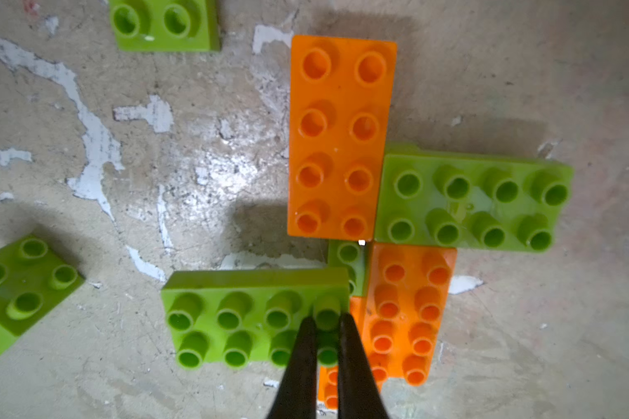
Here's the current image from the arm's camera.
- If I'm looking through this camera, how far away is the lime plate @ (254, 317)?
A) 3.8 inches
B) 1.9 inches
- A)
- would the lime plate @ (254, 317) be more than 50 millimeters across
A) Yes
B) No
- B)
